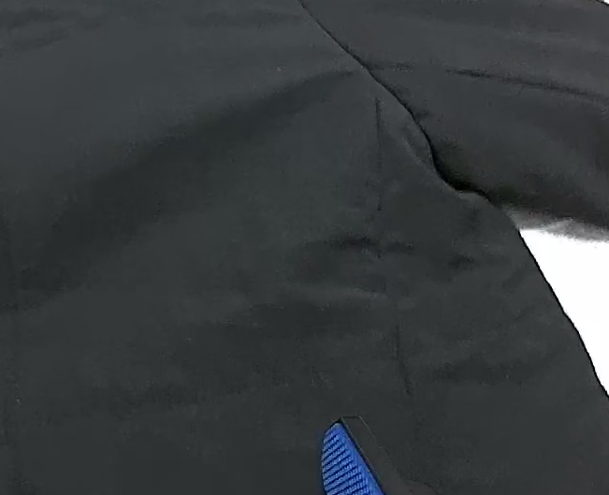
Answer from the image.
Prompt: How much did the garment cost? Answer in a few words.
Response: Can't tell from the photo.

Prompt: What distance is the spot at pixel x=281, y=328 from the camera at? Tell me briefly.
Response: About 0.161 meters from the camera.

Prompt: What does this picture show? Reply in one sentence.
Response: A dark garment with a sleeve is spread out over a white surface, with a blue ridged gripper fingertip at the bottom edge.

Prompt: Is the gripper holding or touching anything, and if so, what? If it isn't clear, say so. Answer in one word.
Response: Unclear

